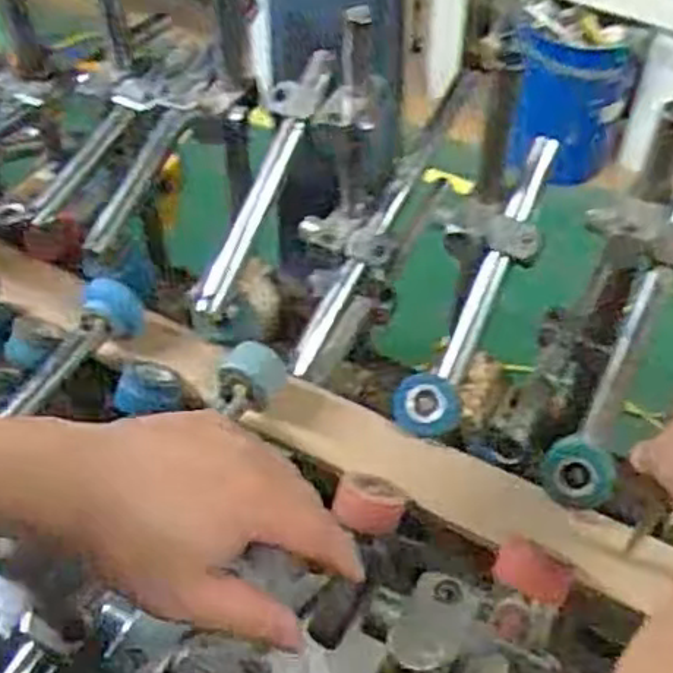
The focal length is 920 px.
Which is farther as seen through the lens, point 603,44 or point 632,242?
point 603,44

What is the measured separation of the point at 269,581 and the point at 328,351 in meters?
0.524

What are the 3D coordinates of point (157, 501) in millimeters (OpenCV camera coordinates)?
(-78, 71, 400)

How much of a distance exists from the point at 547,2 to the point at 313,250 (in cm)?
159.0

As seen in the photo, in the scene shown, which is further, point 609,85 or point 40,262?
point 609,85

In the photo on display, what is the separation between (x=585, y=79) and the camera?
226.3cm

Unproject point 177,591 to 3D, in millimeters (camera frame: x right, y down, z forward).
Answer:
(-69, 111, 405)

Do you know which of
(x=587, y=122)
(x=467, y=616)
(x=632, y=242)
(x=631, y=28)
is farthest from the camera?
(x=587, y=122)

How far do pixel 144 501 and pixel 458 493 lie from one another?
1.156 ft

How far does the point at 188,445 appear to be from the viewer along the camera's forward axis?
415mm

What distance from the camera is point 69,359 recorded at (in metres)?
0.772

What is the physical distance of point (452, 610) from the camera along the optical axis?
450 millimetres

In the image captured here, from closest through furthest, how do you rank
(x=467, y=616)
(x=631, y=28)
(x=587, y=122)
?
(x=467, y=616) → (x=631, y=28) → (x=587, y=122)

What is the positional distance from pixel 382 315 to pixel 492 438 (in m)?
0.199

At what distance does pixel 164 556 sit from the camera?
40.0cm

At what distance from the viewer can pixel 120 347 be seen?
0.787 metres

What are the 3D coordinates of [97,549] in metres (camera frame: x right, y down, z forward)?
(-0.103, 0.092, 0.400)

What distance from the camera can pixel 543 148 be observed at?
786 millimetres

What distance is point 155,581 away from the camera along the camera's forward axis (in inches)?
15.88

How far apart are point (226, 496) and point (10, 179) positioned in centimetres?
77.9

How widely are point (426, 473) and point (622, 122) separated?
196.4 cm

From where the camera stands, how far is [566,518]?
68.0cm

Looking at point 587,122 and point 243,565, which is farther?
point 587,122
